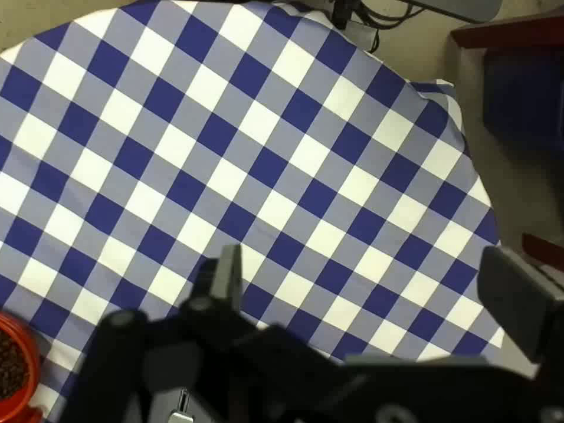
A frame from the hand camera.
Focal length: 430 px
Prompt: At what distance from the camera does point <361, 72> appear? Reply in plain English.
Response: 55.6 cm from the camera.

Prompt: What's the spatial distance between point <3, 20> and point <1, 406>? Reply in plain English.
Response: I'd say 96.2 cm.

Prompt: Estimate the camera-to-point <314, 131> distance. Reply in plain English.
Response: 56.9 cm or so.

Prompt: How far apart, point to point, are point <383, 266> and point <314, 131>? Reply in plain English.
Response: About 21.4 cm apart.

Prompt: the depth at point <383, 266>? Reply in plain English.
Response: The depth is 61.6 cm.

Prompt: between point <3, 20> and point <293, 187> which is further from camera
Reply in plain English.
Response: I'd go with point <3, 20>.

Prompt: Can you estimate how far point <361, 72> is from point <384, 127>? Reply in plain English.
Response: Best guess: 7.8 cm.

